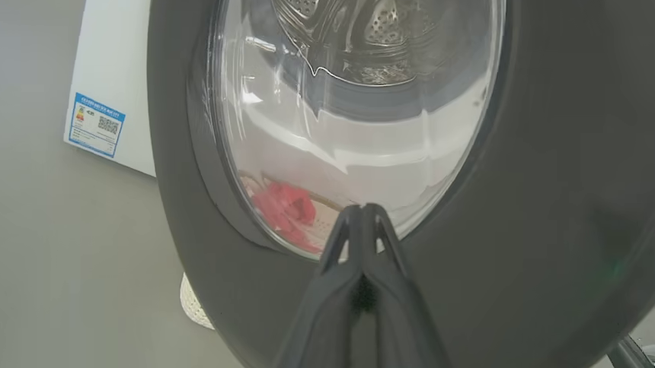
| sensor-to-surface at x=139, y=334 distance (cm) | 56 |
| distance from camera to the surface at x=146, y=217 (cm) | 67 |
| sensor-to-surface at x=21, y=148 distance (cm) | 63 |
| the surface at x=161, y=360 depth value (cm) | 56 |
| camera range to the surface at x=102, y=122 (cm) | 60 |
